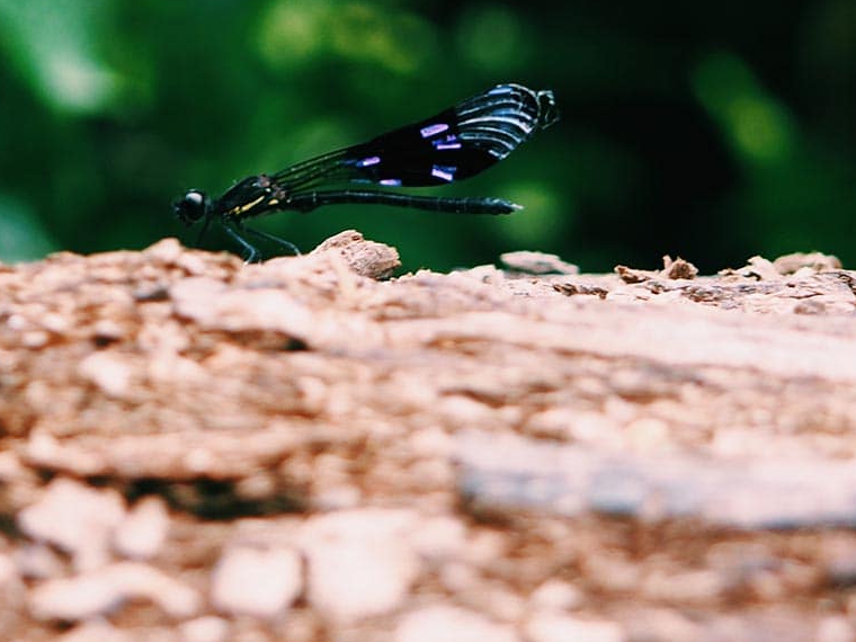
For this image, determine the depth of the spot at (83, 475). Looking through the camera, the spot at (83, 475) is about 141 mm away.
For this image, determine the depth of the dragonfly at pixel (386, 167). Looking through the camera, the dragonfly at pixel (386, 167) is about 193 mm away.
For this image, determine the depth of the spot at (773, 358). Looking through the camera, the spot at (773, 358) is about 149 mm away.
For this image, determine the depth of the spot at (157, 429). Looking through the camera, the spot at (157, 429) is about 143 mm away.
For this image, determine the depth of the spot at (99, 408). Looking through the camera, the spot at (99, 408) is about 144 mm away.
Distance from the dragonfly at pixel (386, 167) to the spot at (99, 408)? The estimated distance from the dragonfly at pixel (386, 167) to the spot at (99, 408) is 53 mm.
Say how far the spot at (83, 475) is from the spot at (773, 358). Measured in 3D, the distance from the spot at (83, 475) to the spot at (773, 358) is 46 mm.
